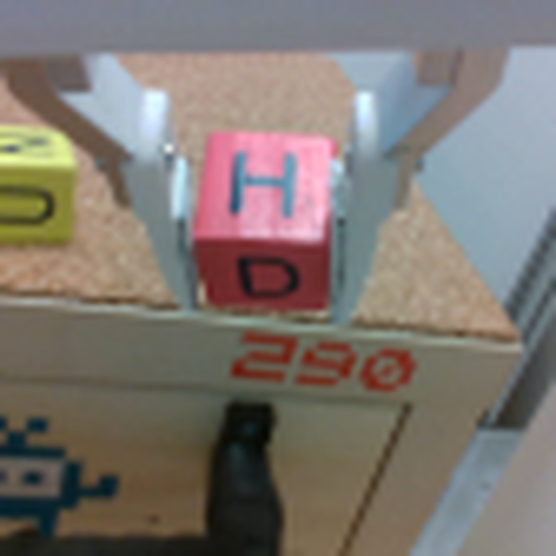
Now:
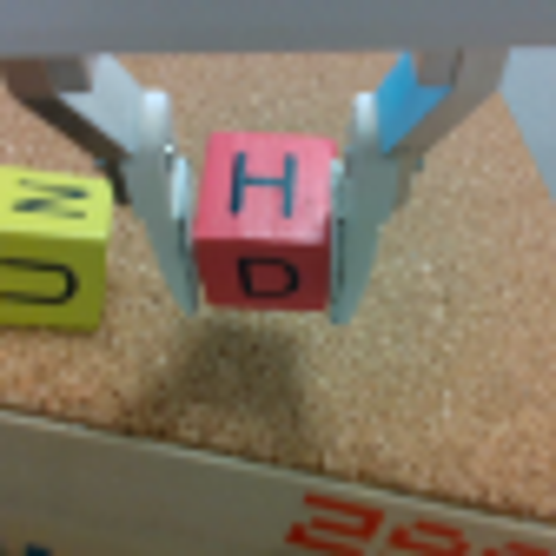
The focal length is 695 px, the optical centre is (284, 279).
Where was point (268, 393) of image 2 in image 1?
hidden
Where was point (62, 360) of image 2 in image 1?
[52, 262]
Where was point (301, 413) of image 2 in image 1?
hidden
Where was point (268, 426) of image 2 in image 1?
hidden
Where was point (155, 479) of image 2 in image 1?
[133, 338]
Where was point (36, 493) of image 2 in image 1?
[41, 364]
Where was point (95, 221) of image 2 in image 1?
[63, 156]
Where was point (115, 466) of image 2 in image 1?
[104, 331]
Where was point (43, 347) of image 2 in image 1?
[34, 254]
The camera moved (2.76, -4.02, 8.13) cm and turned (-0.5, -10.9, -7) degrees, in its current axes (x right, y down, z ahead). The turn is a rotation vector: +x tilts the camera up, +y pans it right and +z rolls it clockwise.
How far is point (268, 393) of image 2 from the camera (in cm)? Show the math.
In image 1: hidden, so can't triangulate
Estimated depth ≈ 21.1 cm
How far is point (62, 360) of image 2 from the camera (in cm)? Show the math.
In image 1: (52, 262)
Lens distortion: small
Without the rotation = (52, 262) rotated by (0.5, 10.9, 7) degrees = (195, 238)
Disparity in x = 195 - 62 = 133 px
Pixels from centre = 195 - 284 = -89 px
Depth = (focal length * move right - pixels from centre * move ahead) / disparity = (695 * 2.76 - (-89) * 8.13) / 133 = (1918.2 - (-723.57)) / 133 = 2641.77 / 133 = 19.9 cm
